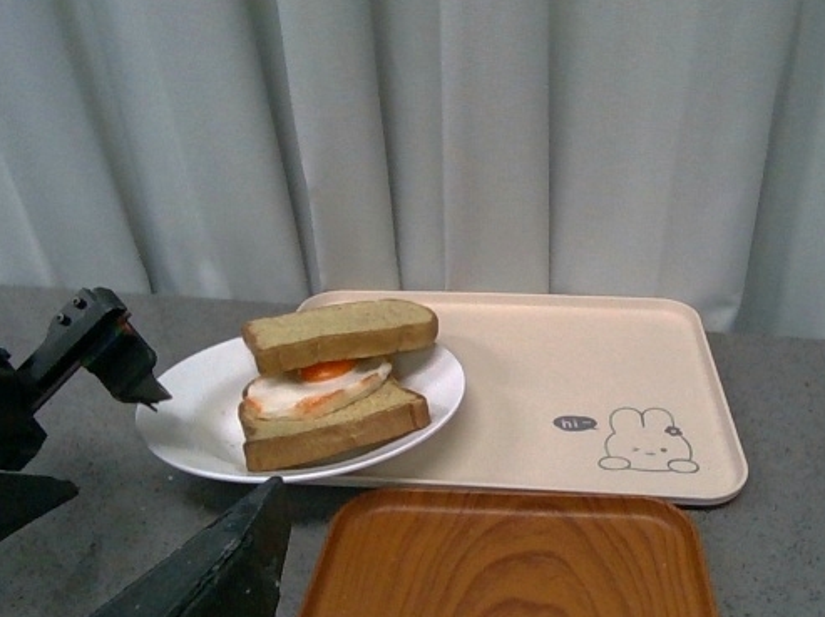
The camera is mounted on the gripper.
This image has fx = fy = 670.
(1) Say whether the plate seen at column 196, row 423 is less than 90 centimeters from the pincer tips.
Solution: yes
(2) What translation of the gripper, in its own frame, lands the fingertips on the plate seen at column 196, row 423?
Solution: left: 22.6 centimeters, then down: 22.1 centimeters, then forward: 31.0 centimeters
